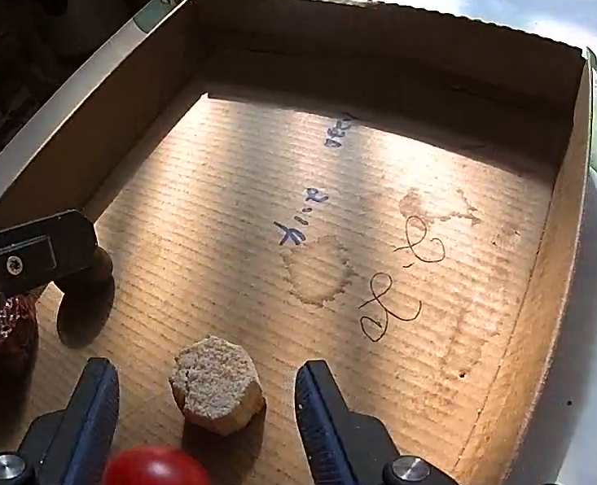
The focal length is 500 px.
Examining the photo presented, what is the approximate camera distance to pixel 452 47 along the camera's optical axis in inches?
7.85

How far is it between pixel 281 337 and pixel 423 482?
0.321 feet

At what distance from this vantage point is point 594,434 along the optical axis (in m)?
0.13

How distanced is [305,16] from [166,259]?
0.13m

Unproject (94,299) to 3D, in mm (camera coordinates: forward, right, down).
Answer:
(191, -83, 23)

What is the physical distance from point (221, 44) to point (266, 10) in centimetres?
3.8

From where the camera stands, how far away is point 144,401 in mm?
163

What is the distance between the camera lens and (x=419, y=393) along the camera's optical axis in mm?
150

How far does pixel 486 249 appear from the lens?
17.2cm

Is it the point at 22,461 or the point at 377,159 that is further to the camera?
the point at 377,159

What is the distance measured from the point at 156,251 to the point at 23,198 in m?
0.07

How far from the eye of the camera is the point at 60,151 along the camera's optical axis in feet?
0.68

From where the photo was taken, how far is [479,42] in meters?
0.19

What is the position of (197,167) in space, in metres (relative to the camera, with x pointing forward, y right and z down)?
(0.220, -0.045, -0.034)

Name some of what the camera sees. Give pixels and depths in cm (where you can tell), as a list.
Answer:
- date (8, 332)
- beige cut chunk (216, 385): 14.4 cm

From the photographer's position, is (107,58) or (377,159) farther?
(107,58)

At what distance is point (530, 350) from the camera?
126 mm

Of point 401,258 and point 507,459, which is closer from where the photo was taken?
point 507,459
